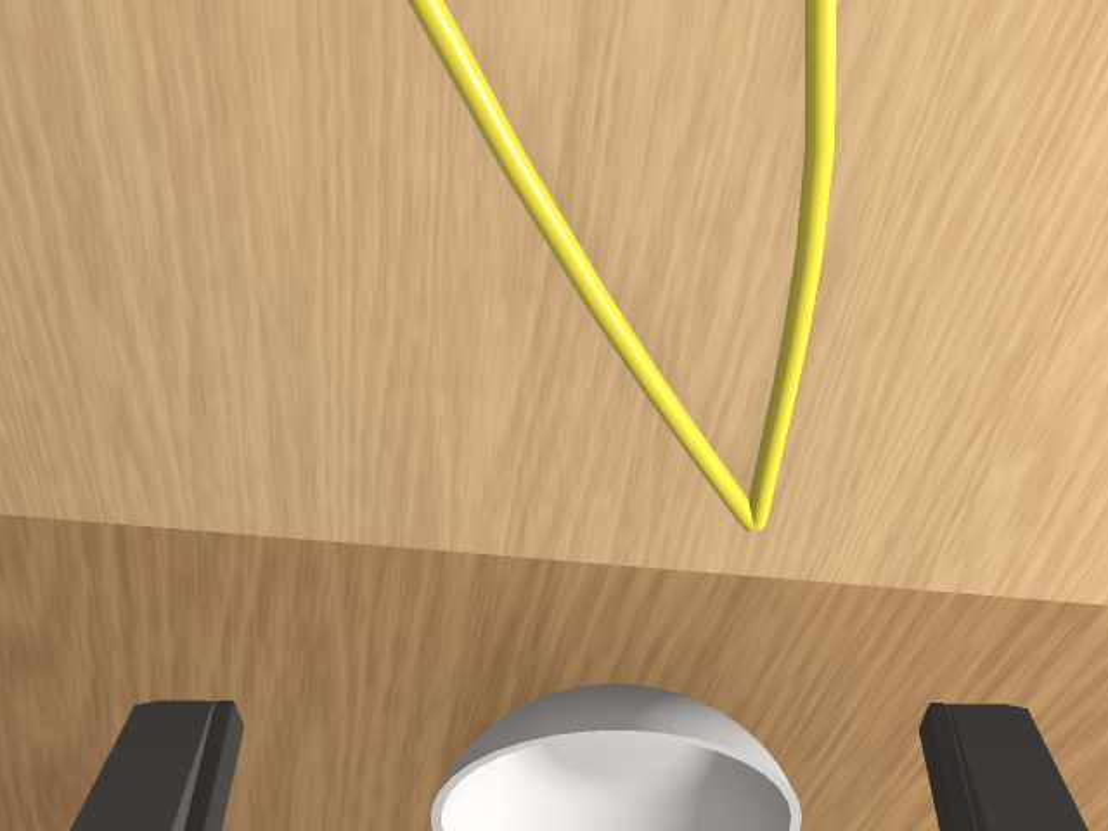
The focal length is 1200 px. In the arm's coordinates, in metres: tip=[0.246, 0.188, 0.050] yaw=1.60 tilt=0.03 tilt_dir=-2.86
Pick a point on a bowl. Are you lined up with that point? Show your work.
Bowl: at (615, 769)
Going straight down, the gripper lands at: (591, 15)
Gap right in the image: about 0.010 m
Gap up in the image: about -0.251 m
Image right, in the arm's axes = (cos(yaw), sin(yaw)) = (cos(1.60), sin(1.60)) = (-0.029, 1.000)
Image up, in the arm's axes = (-sin(yaw), cos(yaw)) = (-1.000, -0.029)
Move = gap right * image right + gap up * image up = 0.010 * (-0.029, 1.000) + (-0.251) * (-1.000, -0.029) = (0.251, 0.017) m
New position = tip + move = (0.246, 0.188) + (0.251, 0.017) = (0.497, 0.205) m
Distance to move = sqrt(0.251^2 + 0.017^2) = 0.252 m
Lined up (within 0.02 m)? 0.252 >= 0.02, so no
